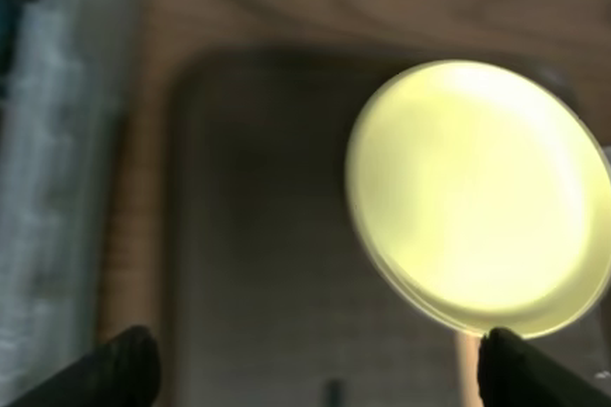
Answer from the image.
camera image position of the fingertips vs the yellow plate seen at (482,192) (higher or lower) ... lower
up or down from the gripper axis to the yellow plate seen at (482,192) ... down
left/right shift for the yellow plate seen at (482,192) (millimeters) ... right 117
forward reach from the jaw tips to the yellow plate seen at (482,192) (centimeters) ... 21.2
